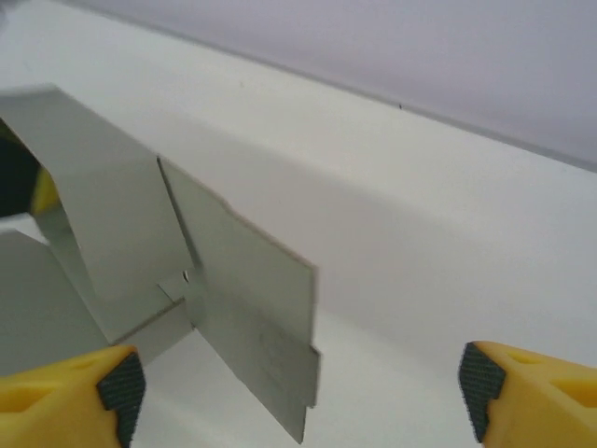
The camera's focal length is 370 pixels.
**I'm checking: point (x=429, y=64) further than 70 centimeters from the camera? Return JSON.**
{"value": false}

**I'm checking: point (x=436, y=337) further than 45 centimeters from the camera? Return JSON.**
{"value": false}

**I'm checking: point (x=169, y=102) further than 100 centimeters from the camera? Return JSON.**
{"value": false}

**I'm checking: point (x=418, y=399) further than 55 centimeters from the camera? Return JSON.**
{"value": false}

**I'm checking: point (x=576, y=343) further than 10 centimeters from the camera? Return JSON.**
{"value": true}

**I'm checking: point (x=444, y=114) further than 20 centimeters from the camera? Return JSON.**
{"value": true}

